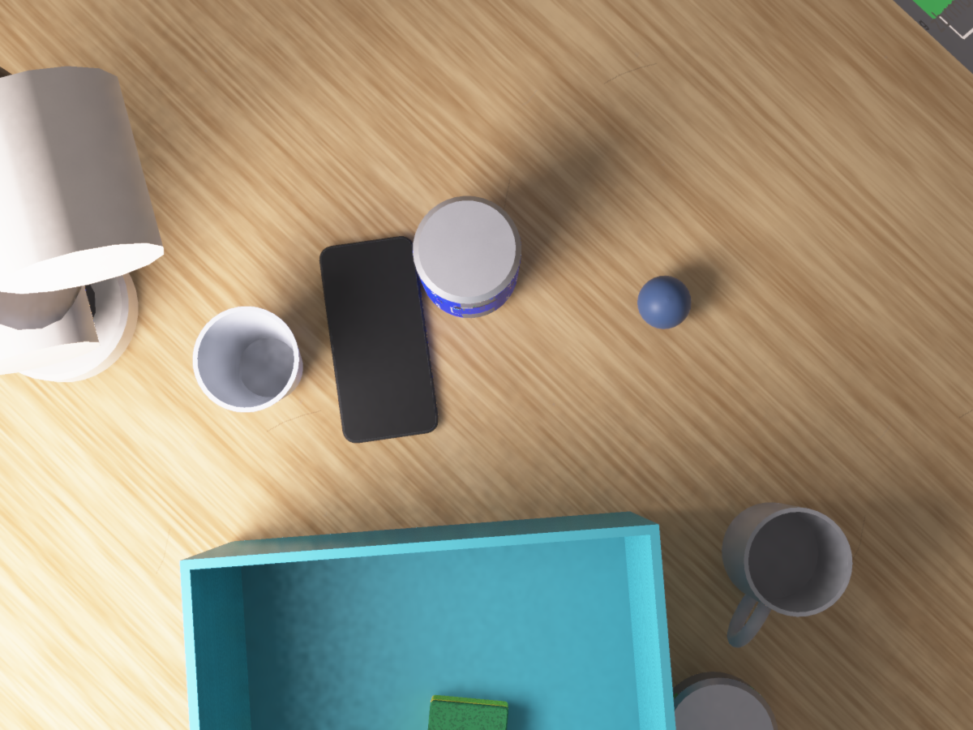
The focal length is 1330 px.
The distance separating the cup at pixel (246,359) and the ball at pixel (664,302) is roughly 0.315 m.
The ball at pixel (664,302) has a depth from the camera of 0.969 m.
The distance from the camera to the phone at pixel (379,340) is 0.999 m.
